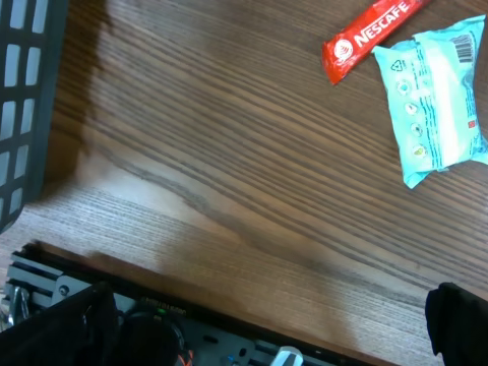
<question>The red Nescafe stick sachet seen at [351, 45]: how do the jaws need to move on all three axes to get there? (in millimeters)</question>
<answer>61 mm to the right, 55 mm up, 219 mm forward.</answer>
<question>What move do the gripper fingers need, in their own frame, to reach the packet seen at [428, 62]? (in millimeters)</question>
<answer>114 mm to the right, 45 mm up, 190 mm forward.</answer>
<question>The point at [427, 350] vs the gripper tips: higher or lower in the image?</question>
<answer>Lower.</answer>
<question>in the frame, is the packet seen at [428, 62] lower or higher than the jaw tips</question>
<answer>Higher.</answer>
